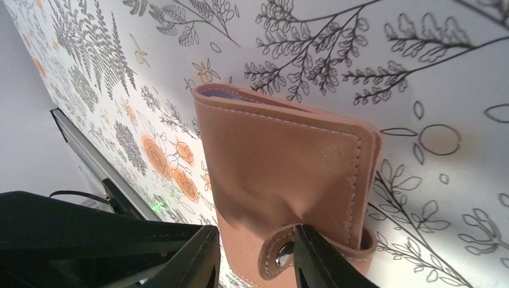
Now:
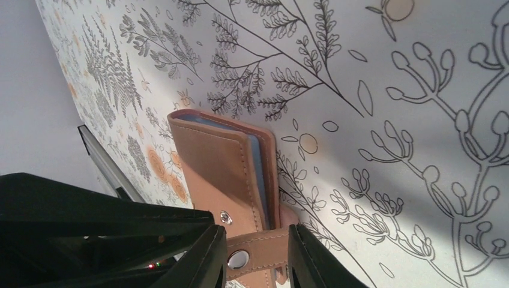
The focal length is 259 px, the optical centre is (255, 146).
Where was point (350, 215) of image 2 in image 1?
[501, 246]
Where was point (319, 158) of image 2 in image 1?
[456, 162]
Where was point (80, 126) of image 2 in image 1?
[53, 110]
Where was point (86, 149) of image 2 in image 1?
[63, 135]
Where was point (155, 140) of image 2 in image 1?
[154, 127]
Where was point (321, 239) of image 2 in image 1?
[423, 267]
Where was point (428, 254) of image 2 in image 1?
out of view
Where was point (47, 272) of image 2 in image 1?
out of view
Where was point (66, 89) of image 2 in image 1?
[32, 66]
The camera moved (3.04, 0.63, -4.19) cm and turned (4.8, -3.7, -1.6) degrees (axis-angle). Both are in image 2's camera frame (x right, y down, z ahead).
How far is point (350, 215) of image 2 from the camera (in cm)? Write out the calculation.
In image 1: (501, 246)
Lens distortion: small
Corrected for the turn = (501, 246) rotated by (-4.8, 3.7, 1.6) degrees = (542, 288)
Shift in x = 542 - 350 = 192 px
Pixels from centre = 542 - 255 = 287 px
Depth = (focal length * move right - pixels from centre * move ahead) / shift = (259 * 3.04 - 287 * (-4.19)) / 192 = (787.36 - (-1202.53)) / 192 = 1989.89 / 192 = 10.4 cm
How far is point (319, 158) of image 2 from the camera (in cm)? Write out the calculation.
In image 1: (456, 162)
Lens distortion: small
Corrected for the turn = (456, 162) rotated by (-4.8, 3.7, 1.6) degrees = (486, 192)
Shift in x = 486 - 319 = 167 px
Pixels from centre = 486 - 255 = 231 px
Depth = (focal length * move right - pixels from centre * move ahead) / shift = (259 * 3.04 - 231 * (-4.19)) / 167 = (787.36 - (-967.89)) / 167 = 1755.25 / 167 = 10.5 cm
